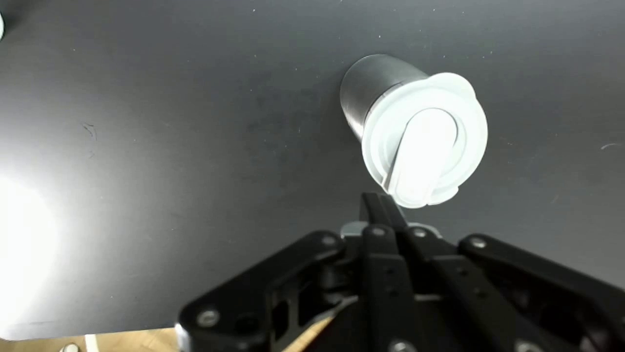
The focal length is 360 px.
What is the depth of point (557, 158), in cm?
50.9
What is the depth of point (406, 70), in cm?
31.7
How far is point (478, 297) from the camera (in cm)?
8.7
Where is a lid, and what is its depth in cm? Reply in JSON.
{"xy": [426, 131], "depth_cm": 24.5}
